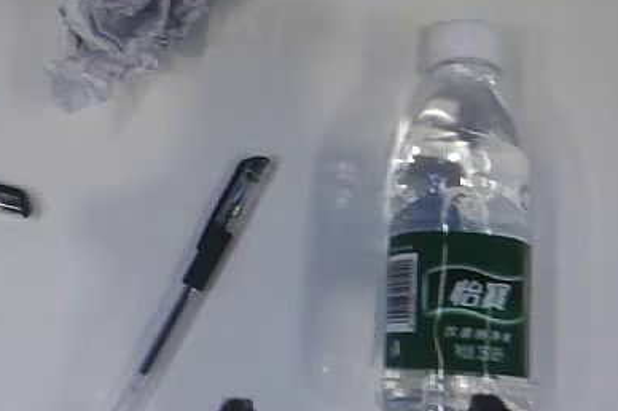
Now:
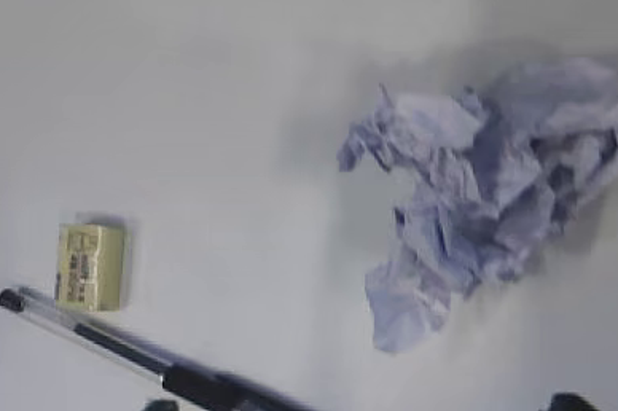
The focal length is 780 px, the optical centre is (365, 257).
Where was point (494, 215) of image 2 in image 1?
[130, 14]
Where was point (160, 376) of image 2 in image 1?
out of view
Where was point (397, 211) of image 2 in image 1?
[60, 8]
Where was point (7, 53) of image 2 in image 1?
out of view
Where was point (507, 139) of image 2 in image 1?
out of view
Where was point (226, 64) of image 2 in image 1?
out of view
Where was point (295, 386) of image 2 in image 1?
out of view
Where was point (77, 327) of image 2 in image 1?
out of view
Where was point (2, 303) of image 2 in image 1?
out of view
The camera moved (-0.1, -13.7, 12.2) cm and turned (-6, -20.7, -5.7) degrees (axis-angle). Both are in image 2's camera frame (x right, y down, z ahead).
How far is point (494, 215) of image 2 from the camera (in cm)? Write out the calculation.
In image 1: (130, 14)
Lens distortion: small
Without the rotation = (130, 14) rotated by (6, 20.7, 5.7) degrees = (444, -77)
Shift in y = -77 - 215 = -292 px
Pixels from centre = -77 - 257 = -334 px
Depth = (focal length · move down - pixels from centre · move ahead) / shift = (780 · (-13.7) - (-334) · 12.2) / (-292) = (-10686 - (-4074.8)) / (-292) = -6611.2 / (-292) = 22.6 cm
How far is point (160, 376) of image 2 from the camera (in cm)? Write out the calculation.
In image 1: out of view, so can't triangulate
Depth by eye ≈ 29.1 cm
